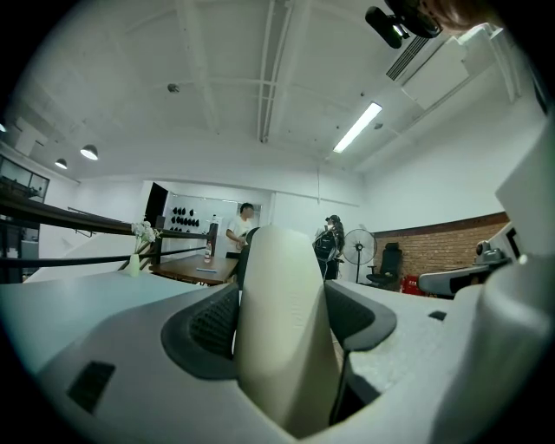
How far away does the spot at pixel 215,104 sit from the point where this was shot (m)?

1.94 m

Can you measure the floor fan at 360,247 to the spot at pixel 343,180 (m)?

1.72 m

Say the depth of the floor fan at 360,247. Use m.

2.49 m

